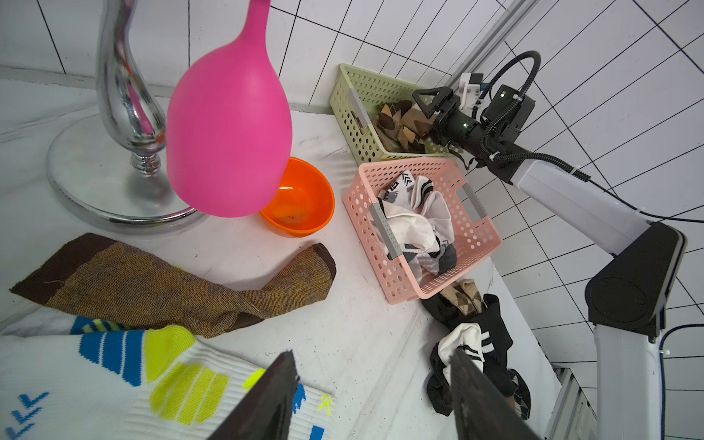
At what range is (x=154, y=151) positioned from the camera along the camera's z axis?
0.25 meters

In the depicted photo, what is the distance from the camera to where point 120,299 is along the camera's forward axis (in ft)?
0.68

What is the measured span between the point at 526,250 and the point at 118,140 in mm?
751

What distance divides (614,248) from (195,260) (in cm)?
52.2

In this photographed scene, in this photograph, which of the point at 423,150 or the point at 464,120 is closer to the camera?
the point at 464,120

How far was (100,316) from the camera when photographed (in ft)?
0.67

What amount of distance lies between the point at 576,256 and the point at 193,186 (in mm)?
698

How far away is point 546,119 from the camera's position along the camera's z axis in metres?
0.55

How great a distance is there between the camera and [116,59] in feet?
0.63

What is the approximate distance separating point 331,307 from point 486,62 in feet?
2.17

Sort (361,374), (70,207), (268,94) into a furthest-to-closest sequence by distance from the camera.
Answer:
(361,374), (70,207), (268,94)

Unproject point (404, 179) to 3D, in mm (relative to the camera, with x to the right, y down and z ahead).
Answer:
(78, -74, 476)

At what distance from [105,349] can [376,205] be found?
298 millimetres

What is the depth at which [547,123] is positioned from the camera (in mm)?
547

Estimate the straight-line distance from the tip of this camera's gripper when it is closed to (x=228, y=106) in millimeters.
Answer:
139

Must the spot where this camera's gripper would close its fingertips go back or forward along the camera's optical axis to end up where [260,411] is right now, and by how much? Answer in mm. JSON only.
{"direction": "back", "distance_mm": 27}

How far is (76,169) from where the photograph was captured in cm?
24.1

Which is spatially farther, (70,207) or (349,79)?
(349,79)

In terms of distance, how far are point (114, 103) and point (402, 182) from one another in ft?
1.28

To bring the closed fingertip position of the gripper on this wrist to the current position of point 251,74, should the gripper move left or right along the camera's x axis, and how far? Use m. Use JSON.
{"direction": "left", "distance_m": 0.061}

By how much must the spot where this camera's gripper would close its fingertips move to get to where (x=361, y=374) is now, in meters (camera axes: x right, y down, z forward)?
(-0.004, 0.138, 0.228)

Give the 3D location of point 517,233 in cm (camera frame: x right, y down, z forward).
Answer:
(38.6, 2.8, 62.4)

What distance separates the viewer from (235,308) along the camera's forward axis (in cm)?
25.2

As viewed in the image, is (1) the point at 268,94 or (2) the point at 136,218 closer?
(1) the point at 268,94

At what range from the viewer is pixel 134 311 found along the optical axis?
0.697 feet

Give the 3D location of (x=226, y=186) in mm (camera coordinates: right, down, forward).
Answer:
(-95, -23, 169)

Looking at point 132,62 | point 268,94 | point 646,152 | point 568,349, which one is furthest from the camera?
point 568,349
